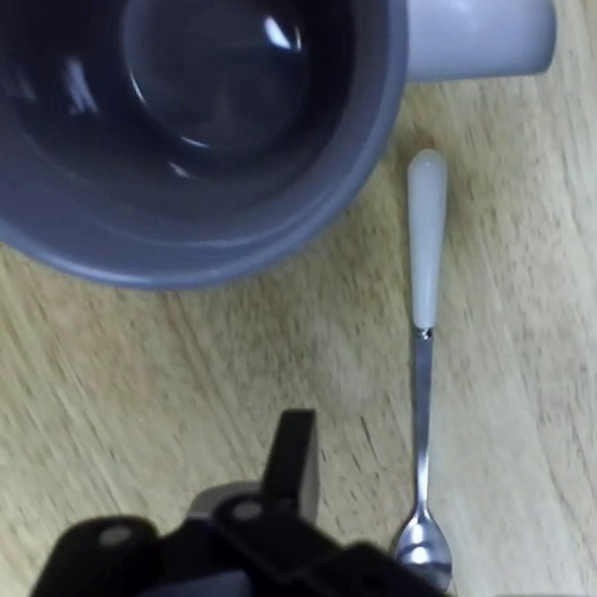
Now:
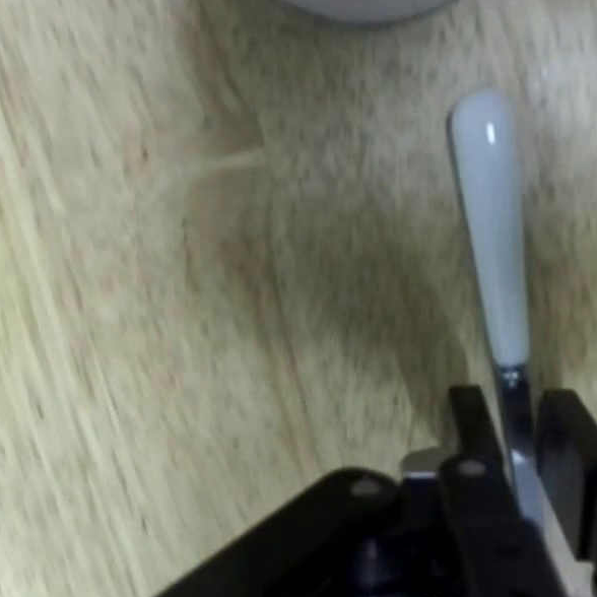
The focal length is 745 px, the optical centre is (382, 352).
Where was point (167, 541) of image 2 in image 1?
[129, 463]
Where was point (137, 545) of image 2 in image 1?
[109, 468]
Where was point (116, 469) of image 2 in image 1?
[87, 421]
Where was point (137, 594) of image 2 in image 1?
[114, 499]
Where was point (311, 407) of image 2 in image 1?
[212, 365]
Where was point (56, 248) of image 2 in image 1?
[22, 282]
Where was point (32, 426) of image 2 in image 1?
[25, 401]
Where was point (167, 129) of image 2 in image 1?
hidden
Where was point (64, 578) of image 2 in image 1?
[63, 495]
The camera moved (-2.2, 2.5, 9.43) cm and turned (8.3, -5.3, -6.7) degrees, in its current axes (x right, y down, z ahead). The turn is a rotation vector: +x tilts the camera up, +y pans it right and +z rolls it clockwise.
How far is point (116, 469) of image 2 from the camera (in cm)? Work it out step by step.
Same point in image 1: (87, 421)
Lens distortion: small
Corrected for the turn = (87, 421) rotated by (-8.3, 5.3, 6.7) degrees = (147, 497)
Shift in x = 147 - 116 = 31 px
Pixels from centre = 147 - 382 = -235 px
Depth = (focal length * move right - pixels from centre * move ahead) / shift = (745 * (-2.2) - (-235) * 9.43) / 31 = (-1639 - (-2216.05)) / 31 = 577.05 / 31 = 18.6 cm
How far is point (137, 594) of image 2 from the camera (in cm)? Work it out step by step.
Same point in image 1: (114, 499)
Lens distortion: small
Corrected for the turn = (114, 499) rotated by (-8.3, 5.3, 6.7) degrees = (160, 580)
Shift in x = 160 - 137 = 23 px
Pixels from centre = 160 - 382 = -222 px
Depth = (focal length * move right - pixels from centre * move ahead) / shift = (745 * (-2.2) - (-222) * 9.43) / 23 = (-1639 - (-2093.46)) / 23 = 454.46 / 23 = 19.8 cm
